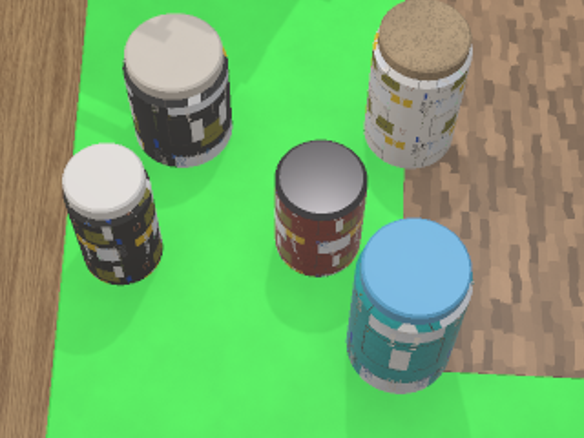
1. From this vantage point, how far off is the jar at 407,305?
77.7 centimetres
2. From this vantage point, how far off is point 6,415?
166.7 centimetres
3. From this vantage point, how far off is point 344,260?
93.9 centimetres
4. From this vantage point, how far off is point 289,123?
103.1 centimetres
5. From this vantage point, how far off is point 84,333?
93.2 centimetres
